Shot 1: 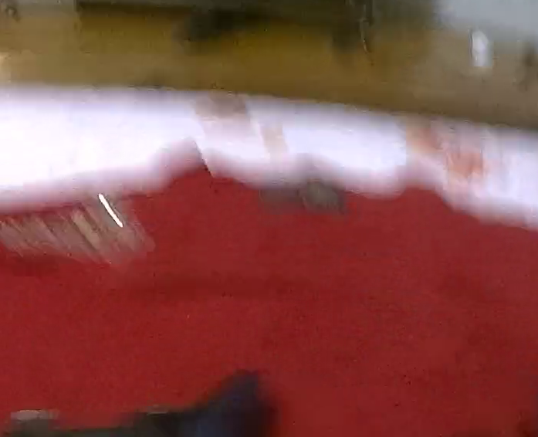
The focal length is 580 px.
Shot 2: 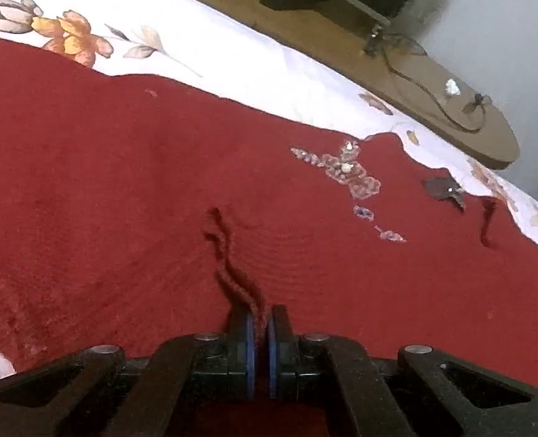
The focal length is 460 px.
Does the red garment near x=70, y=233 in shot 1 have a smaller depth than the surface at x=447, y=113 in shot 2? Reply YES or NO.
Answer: YES
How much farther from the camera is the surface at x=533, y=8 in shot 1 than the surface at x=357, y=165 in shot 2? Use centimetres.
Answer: 71.2
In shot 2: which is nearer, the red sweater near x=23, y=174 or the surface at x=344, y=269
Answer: red sweater near x=23, y=174
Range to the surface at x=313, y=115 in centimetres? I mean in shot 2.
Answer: 29.1
